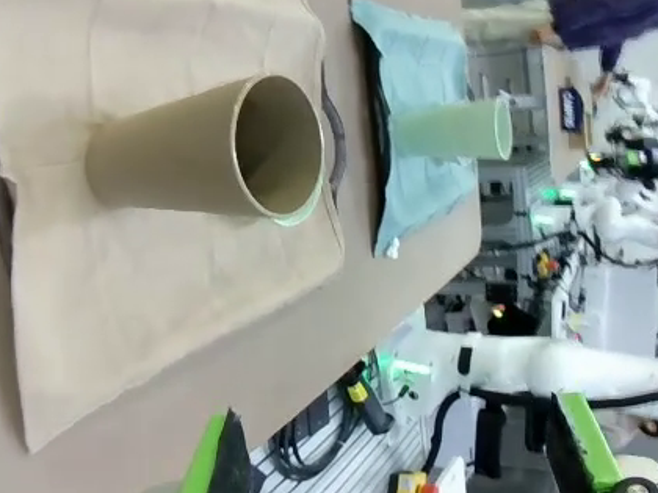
I'm trying to figure out if the tan cup at x=210, y=151 or point x=339, y=307 is closer to the camera. Which? Reply in plain English.

Of the tan cup at x=210, y=151 and point x=339, y=307, the lower depth value goes to the tan cup at x=210, y=151.

how far away is point x=83, y=57 from the camera in this shot
Reply in plain English.

Point x=83, y=57 appears at a camera distance of 37.6 cm.

Report the depth value at point x=238, y=183. Reply in plain English.

The camera is separated from point x=238, y=183 by 29.8 cm.

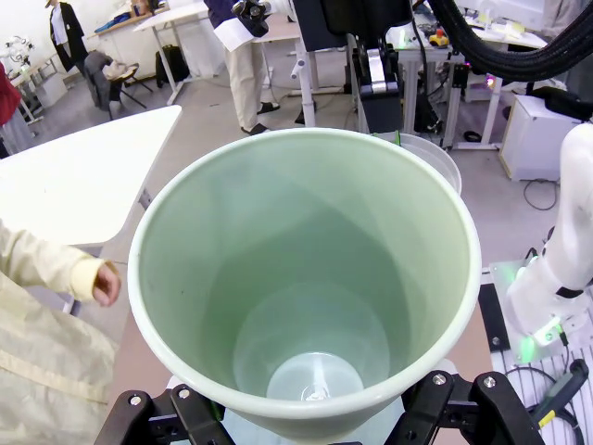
I'm trying to figure out if point x=482, y=211 or point x=570, y=188 is closer to the camera. Which? Reply in plain English.

Of point x=482, y=211 and point x=570, y=188, the lower depth value goes to point x=570, y=188.

how far away is point x=572, y=331 from the camera in this shot
Reply in plain English.

Point x=572, y=331 appears at a camera distance of 49.2 cm.

Report the depth value at point x=136, y=169. Reply in plain English.

The camera is separated from point x=136, y=169 by 85.0 cm.

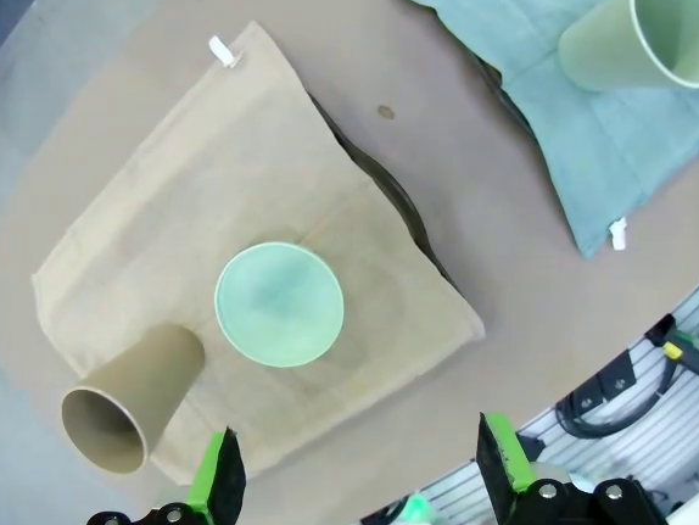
I'm trying to figure out if point x=241, y=348 or point x=619, y=57 is closer to the camera. Which? Reply in plain English.

Of point x=241, y=348 and point x=619, y=57, the lower depth value goes to point x=619, y=57.

how far away is the bowl at x=278, y=302 from the camera in this shot
Reply in plain English.

The bowl at x=278, y=302 appears at a camera distance of 37.9 cm.

Report the depth value at point x=161, y=100. Reply in plain English.

The camera is separated from point x=161, y=100 by 38.8 cm.

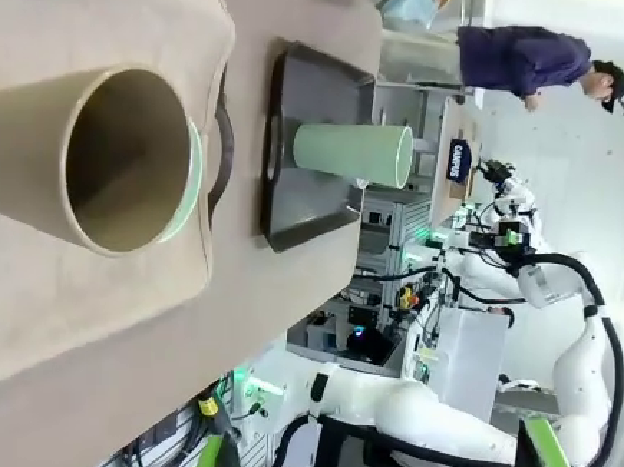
I'm trying to figure out if point x=32, y=378 or point x=466, y=314 is closer to the camera. Which? Reply in plain English.

Of point x=32, y=378 and point x=466, y=314, the lower depth value goes to point x=32, y=378.

how far away is point x=405, y=397 from the camera in this shot
Reply in plain English.

Point x=405, y=397 appears at a camera distance of 93.7 cm.

Report the depth value at point x=409, y=366. Reply in plain English.

The camera is separated from point x=409, y=366 by 252.3 cm.

